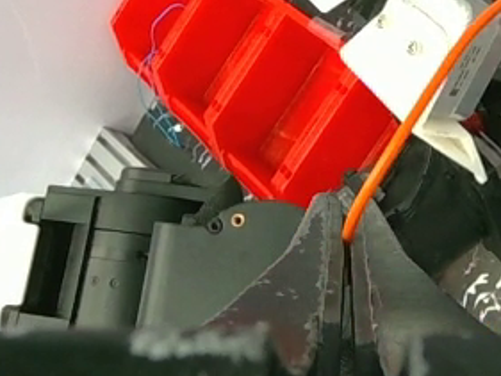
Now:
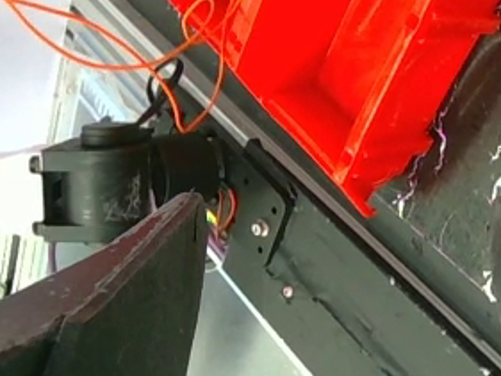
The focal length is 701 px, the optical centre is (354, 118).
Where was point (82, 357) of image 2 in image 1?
on the gripper
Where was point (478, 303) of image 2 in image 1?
out of view
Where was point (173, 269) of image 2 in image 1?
on the gripper
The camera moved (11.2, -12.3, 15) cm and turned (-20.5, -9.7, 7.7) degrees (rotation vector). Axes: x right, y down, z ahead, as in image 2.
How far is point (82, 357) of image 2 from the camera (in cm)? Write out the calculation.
Match in image 1: it moves with the camera, so can't triangulate
Depth by eye: about 8.1 cm
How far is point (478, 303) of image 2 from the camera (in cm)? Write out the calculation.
Match in image 1: out of view, so can't triangulate
Depth by eye: about 43.6 cm
